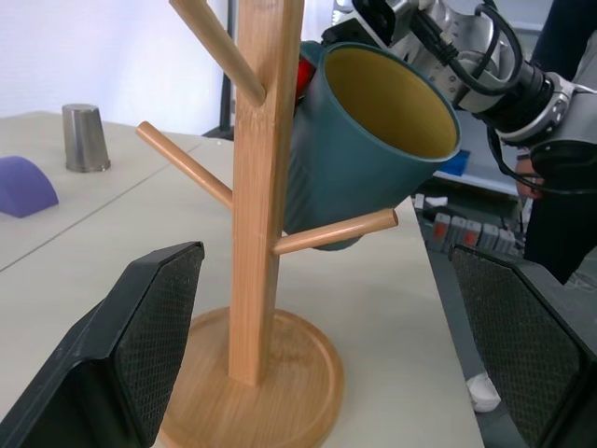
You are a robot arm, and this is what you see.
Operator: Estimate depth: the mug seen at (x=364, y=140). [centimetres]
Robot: Maybe 16 centimetres.
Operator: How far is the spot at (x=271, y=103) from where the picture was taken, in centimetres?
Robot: The depth is 15 centimetres.
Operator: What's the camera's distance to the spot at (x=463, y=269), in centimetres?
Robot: Looks like 10 centimetres.
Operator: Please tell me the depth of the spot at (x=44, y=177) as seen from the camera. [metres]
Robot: About 0.43 metres from the camera.
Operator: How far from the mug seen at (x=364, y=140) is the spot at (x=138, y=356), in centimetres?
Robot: Estimated: 12 centimetres.
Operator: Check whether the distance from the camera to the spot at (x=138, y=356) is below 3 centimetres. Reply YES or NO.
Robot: NO.
